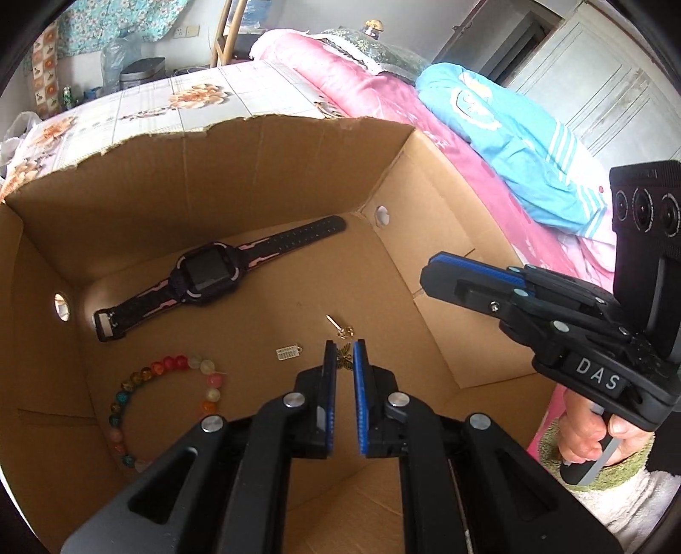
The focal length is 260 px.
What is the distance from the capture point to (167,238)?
0.154m

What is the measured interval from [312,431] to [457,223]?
171mm

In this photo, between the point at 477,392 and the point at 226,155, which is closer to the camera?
the point at 226,155

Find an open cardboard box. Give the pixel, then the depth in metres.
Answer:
[255, 171], 0.150 metres

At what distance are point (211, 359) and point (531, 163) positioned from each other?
25.62 inches

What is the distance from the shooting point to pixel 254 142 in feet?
0.425

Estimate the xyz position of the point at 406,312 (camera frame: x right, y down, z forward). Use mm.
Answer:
(60, 23, 234)

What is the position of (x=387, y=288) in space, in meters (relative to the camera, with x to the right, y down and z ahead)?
(0.043, 0.001, 0.237)

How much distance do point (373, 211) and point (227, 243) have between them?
0.143 m

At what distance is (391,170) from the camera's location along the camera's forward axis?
8.43 inches

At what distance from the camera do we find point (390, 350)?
0.211 meters

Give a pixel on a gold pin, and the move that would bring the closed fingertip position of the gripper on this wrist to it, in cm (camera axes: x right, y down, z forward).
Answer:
(338, 327), offset (-0.2, -0.4, 7.1)

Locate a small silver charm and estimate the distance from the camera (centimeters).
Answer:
(288,354), 17.8 centimeters

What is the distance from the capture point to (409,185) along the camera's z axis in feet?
0.671

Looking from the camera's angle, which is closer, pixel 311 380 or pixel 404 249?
pixel 311 380

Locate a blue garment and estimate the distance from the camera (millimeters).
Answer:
(510, 141), 409 millimeters

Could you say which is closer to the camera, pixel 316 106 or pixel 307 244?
pixel 307 244

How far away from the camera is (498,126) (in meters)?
0.405

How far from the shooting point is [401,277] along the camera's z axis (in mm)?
250

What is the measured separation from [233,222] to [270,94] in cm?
29.5

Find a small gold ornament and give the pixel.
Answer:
(343,357)

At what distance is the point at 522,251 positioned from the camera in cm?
33.7
